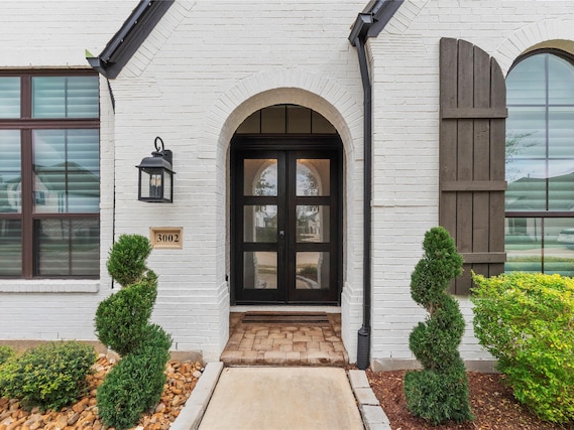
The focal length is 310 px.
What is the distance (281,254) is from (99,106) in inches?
118

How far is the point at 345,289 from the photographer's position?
347 centimetres

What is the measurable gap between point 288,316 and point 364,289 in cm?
147

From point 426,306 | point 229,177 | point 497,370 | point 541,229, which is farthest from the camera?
point 229,177

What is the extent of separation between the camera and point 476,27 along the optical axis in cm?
299

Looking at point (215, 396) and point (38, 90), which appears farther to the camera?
point (38, 90)

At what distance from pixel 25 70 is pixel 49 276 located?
242cm

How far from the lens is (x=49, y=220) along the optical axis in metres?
3.64

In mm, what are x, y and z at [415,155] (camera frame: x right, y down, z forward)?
(1248, -579, 2990)

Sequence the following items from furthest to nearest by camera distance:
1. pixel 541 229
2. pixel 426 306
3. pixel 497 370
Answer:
pixel 541 229 > pixel 497 370 > pixel 426 306

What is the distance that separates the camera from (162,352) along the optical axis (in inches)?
93.9

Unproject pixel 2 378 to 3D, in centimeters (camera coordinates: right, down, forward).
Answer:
(-219, 126, 235)

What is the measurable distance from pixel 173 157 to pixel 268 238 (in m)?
1.98

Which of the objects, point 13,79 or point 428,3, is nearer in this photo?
point 428,3

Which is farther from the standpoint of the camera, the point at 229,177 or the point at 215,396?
the point at 229,177

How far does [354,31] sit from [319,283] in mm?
3243

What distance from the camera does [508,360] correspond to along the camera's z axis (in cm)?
252

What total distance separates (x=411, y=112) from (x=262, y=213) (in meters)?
2.47

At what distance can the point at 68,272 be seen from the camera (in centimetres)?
361

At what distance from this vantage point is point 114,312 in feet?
7.24

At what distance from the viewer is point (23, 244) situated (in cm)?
359

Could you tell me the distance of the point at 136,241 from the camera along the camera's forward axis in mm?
2383

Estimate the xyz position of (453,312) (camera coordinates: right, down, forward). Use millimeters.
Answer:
(1181, 694, 2179)
